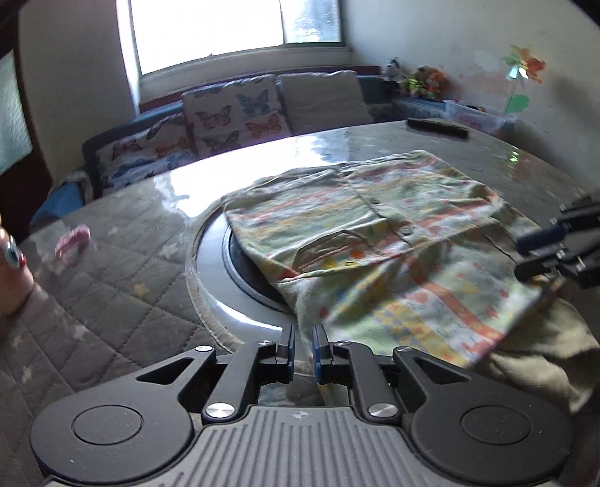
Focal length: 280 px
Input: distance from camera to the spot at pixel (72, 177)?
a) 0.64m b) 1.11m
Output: b)
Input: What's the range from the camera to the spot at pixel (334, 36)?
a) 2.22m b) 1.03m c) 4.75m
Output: a)
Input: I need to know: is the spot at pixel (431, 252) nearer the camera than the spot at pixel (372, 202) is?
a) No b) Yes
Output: b)
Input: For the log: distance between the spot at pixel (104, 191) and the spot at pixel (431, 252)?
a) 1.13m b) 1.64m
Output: b)
